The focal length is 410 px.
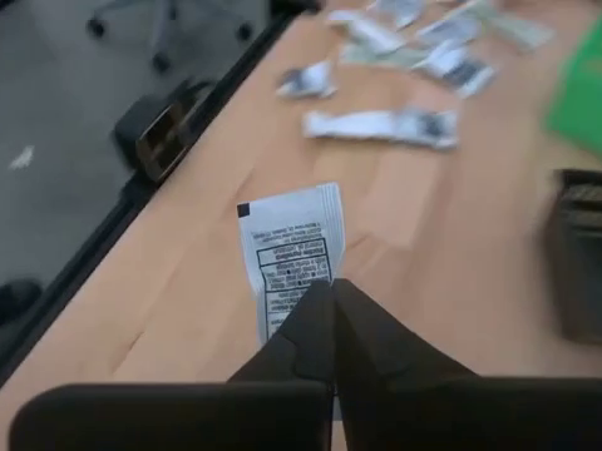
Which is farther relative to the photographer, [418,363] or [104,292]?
[104,292]

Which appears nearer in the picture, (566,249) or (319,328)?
(319,328)

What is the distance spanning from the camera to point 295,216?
0.360ft

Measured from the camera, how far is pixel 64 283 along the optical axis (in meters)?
0.272

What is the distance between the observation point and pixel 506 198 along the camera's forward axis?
1.048 ft

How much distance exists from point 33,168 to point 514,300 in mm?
1430

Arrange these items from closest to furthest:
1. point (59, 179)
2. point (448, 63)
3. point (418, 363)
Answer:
point (418, 363) < point (448, 63) < point (59, 179)

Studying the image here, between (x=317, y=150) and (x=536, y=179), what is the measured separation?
178 mm

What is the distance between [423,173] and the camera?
33.0cm

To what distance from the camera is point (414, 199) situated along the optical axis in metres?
0.317

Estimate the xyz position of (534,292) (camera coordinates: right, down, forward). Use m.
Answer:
(0.160, 0.046, 0.279)

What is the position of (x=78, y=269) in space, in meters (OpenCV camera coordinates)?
(-0.153, 0.031, 0.276)

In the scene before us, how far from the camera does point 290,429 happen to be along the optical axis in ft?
0.116

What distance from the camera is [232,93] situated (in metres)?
0.375

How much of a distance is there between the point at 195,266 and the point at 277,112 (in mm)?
160

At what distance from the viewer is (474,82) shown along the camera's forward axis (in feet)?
1.263

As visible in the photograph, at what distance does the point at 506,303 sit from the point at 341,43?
0.960 feet

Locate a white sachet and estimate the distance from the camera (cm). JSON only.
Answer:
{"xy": [294, 256], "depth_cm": 10.8}
